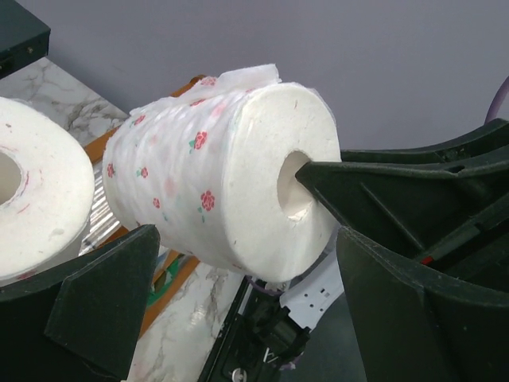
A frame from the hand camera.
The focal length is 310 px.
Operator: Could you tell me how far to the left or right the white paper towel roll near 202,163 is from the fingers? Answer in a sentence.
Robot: The lateral move that lines the hand up with the white paper towel roll near 202,163 is 2 cm left.
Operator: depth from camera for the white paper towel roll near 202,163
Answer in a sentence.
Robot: The white paper towel roll near 202,163 is at a depth of 14 cm.
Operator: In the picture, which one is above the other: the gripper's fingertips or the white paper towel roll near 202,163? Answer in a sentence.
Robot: The white paper towel roll near 202,163 appears above the gripper's fingertips in the picture.
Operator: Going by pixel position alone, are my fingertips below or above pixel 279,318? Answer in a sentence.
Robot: The fingertips appear above pixel 279,318 in the camera image.
